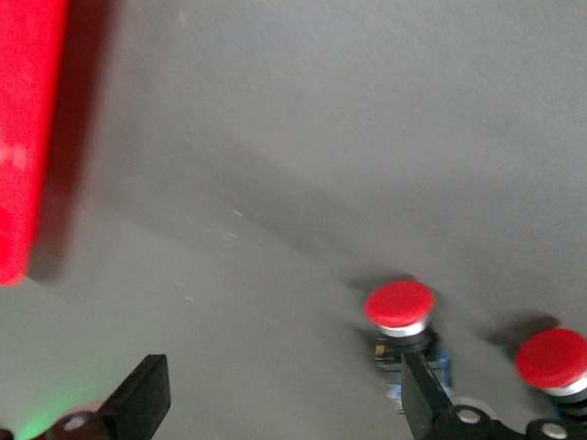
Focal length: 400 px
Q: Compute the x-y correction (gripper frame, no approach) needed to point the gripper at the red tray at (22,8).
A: left by 17.2 centimetres, up by 19.2 centimetres
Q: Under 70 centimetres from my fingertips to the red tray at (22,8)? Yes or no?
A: yes
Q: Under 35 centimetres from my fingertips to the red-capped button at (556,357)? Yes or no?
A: yes
